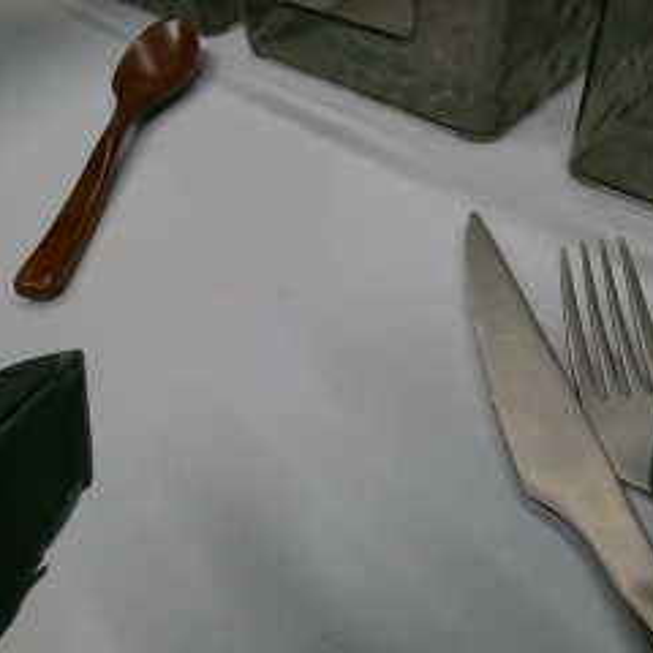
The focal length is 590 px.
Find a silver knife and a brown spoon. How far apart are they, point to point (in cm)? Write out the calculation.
Silver knife: at (567, 477), depth ~ 13.4 cm
Brown spoon: at (156, 72), depth ~ 27.2 cm
Offset in the image plane ~ 19.9 cm
Depth offset = 27.2 - 13.4 = 13.8 cm
Distance = sqrt(offset in the image plane**2 + depth offset**2) = sqrt(19.9**2 + 13.8**2) = 24.2 cm
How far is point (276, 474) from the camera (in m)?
0.15
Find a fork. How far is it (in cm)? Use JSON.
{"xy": [621, 371], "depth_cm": 15.3}
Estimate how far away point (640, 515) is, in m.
0.13
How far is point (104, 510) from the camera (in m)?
0.15
